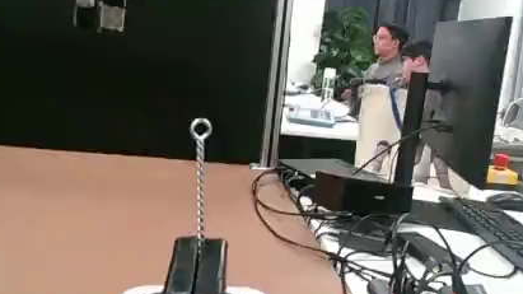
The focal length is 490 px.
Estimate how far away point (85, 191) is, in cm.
105.2
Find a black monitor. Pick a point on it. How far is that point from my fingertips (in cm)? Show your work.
Where the fingertips would meet: pixel (203, 262), depth ≈ 15.6 cm
Black monitor: pixel (467, 61), depth ≈ 103.0 cm
Ahead = object depth − fingertip depth = 103.0 − 15.6 = 87.4 cm
Right of the fingertips ≈ 50.6 cm
Down from the fingertips ≈ -11.4 cm
Total distance = √(ahead² + right² + down²) = √(87.4² + 50.6² + (-11.4)²) = 101.6 cm
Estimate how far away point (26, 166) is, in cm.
117.9
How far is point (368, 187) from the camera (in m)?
1.01
